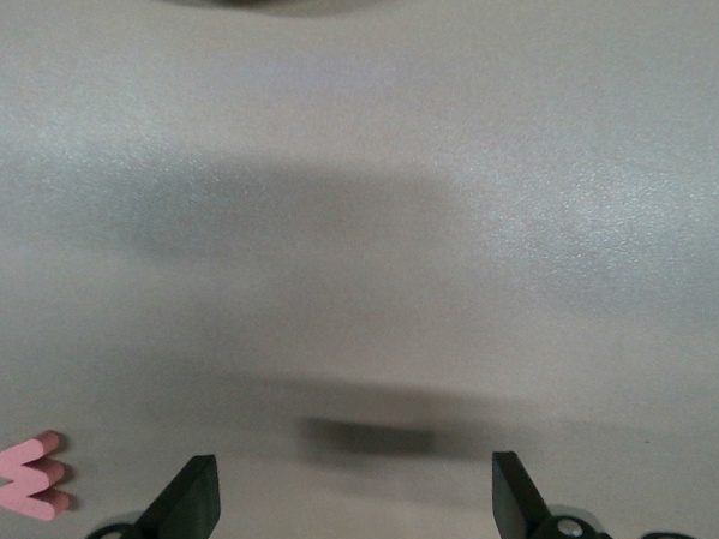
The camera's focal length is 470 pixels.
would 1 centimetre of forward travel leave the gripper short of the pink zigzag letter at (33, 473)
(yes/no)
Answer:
Yes.
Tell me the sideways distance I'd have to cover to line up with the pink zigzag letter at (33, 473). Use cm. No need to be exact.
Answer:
13 centimetres left or so.
